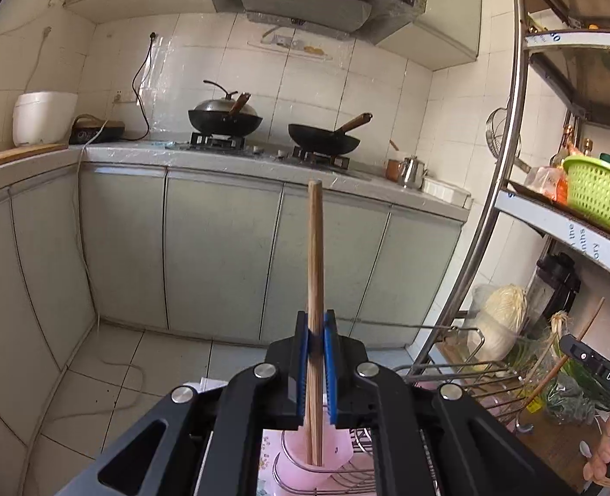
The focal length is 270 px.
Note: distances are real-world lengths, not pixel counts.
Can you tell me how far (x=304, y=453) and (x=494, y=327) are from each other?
45.3 centimetres

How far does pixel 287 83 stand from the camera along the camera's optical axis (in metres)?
1.183

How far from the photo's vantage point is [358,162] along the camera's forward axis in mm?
1393

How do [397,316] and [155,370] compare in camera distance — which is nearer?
[155,370]

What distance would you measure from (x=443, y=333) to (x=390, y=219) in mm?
492

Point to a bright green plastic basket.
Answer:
[605,195]

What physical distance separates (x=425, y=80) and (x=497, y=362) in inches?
59.63

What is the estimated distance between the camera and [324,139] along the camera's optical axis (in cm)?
97.7

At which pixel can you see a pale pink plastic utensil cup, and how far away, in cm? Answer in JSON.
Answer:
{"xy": [293, 452], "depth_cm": 17.1}

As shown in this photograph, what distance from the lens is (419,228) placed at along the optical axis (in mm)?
979

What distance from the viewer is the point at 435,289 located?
3.686 ft

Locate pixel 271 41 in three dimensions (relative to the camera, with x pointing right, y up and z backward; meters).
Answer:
(-0.184, 1.060, -1.069)

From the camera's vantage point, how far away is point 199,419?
6.3 cm

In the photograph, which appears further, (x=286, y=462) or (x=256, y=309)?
(x=256, y=309)

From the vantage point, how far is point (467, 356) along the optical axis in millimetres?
483

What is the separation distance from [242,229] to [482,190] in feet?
3.129

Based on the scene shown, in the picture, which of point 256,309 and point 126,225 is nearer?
point 126,225

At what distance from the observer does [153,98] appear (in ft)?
3.544

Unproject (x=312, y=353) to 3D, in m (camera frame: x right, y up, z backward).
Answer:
(0.003, -0.045, -0.109)

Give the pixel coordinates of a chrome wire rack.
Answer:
[471,373]
